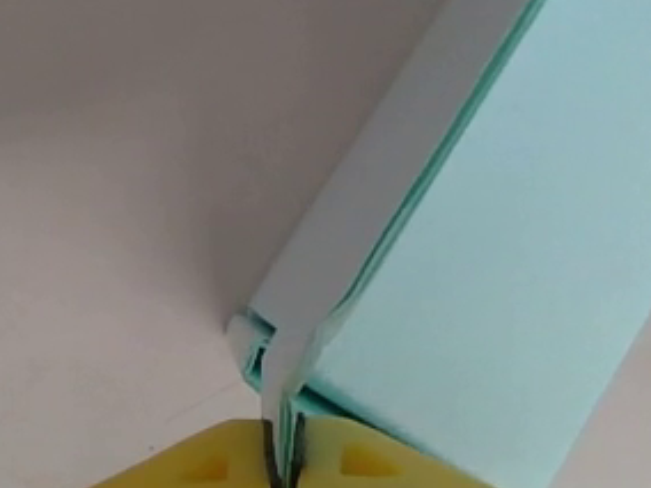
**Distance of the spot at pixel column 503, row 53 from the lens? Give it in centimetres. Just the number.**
11.8

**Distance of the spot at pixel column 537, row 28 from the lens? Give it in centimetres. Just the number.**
11.8

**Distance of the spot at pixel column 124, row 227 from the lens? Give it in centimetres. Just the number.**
21.3

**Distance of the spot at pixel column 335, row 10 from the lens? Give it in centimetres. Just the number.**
22.2

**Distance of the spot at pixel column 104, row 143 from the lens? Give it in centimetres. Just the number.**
21.3

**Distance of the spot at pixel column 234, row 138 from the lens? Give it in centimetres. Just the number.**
21.8

